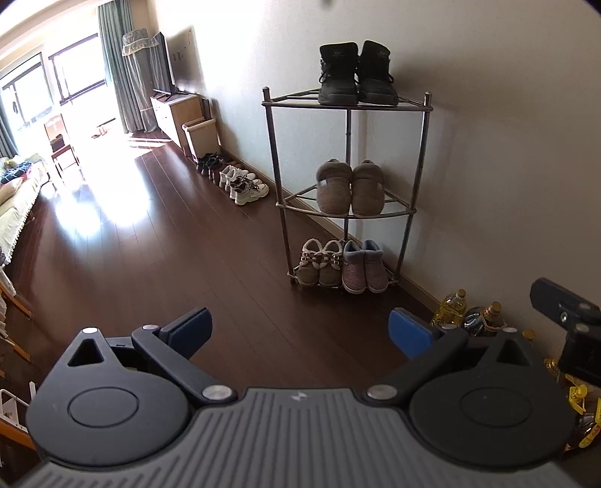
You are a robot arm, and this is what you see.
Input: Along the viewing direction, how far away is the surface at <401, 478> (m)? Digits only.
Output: 0.035
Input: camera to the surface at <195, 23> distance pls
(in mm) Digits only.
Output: 1663
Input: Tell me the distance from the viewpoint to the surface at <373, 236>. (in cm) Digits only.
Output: 127.3
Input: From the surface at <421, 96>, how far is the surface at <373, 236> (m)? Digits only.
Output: 0.690
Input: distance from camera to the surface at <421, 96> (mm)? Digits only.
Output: 723
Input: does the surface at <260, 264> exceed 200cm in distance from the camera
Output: No.
